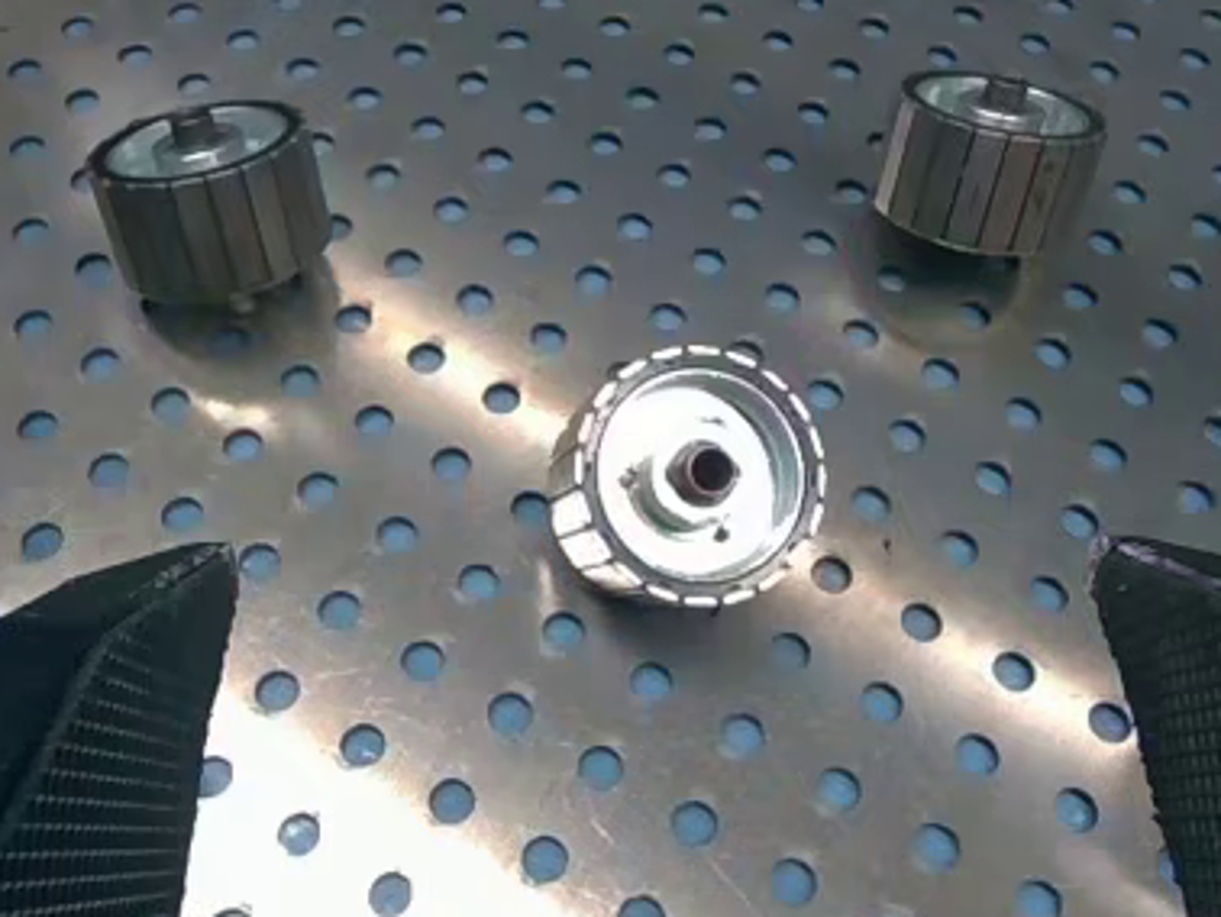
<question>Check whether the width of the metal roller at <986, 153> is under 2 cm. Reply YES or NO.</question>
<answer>NO.</answer>
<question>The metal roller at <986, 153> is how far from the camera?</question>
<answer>8.9 in.</answer>
